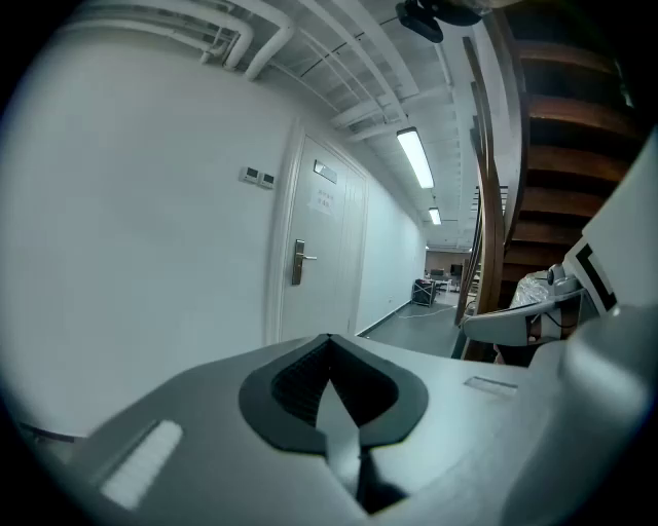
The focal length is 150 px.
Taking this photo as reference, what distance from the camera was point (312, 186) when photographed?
112.8 centimetres

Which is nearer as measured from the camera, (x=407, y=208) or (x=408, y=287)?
(x=407, y=208)

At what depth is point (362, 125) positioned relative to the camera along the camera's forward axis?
4.458 feet

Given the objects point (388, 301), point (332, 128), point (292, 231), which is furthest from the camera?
point (388, 301)

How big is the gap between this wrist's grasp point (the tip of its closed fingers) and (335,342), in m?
0.018

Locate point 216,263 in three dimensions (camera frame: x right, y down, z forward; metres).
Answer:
(-0.586, 0.011, 0.704)

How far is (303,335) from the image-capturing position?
1.198 meters

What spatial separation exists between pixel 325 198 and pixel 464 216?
358.3cm

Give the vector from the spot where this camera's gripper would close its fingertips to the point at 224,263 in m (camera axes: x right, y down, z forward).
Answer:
(-0.565, -0.042, 0.627)

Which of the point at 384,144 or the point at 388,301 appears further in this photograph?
the point at 388,301

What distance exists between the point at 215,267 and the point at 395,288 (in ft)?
8.901

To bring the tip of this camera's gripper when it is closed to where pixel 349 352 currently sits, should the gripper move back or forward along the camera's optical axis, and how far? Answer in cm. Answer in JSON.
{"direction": "back", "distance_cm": 2.8}

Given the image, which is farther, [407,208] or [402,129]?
[407,208]

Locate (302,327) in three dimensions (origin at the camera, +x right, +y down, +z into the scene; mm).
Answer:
(-213, 531, 1185)

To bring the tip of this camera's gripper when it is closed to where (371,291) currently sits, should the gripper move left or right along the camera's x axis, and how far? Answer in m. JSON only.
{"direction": "right", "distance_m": 0.553}

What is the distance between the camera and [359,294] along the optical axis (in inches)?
67.98

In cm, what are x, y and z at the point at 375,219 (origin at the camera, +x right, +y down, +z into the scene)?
(59.6, -54.1, 190.8)

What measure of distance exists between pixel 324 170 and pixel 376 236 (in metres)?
1.107

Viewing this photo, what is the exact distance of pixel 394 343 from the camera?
5.967 ft

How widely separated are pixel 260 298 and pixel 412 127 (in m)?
1.832

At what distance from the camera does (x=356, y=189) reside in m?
1.552

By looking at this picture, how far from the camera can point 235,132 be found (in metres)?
0.657

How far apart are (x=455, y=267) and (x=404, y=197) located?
2976mm

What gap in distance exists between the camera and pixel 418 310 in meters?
3.105

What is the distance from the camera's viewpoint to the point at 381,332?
2134 millimetres

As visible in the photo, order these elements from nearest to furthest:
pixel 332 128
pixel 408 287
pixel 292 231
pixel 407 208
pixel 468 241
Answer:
pixel 292 231, pixel 332 128, pixel 407 208, pixel 408 287, pixel 468 241

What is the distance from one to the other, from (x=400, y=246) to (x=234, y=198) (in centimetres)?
267.3
